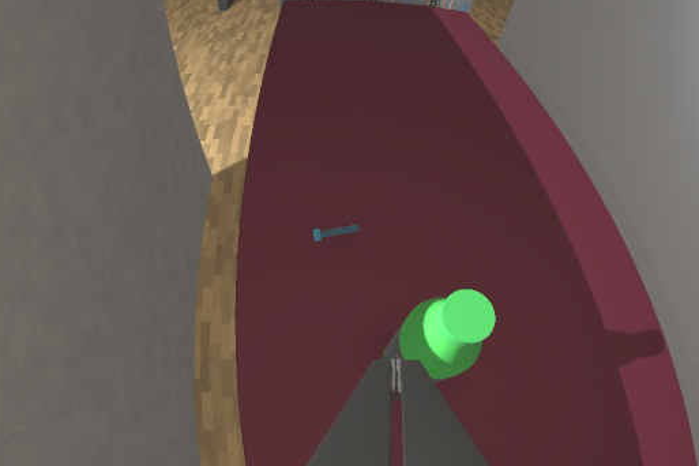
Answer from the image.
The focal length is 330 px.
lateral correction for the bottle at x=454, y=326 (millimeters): 30 to the right
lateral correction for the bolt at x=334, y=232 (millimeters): 63 to the left
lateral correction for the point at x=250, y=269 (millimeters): 146 to the left
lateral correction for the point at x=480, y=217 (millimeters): 104 to the right
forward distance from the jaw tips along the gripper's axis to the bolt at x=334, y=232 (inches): 9.1
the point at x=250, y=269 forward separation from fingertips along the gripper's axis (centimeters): 19.3
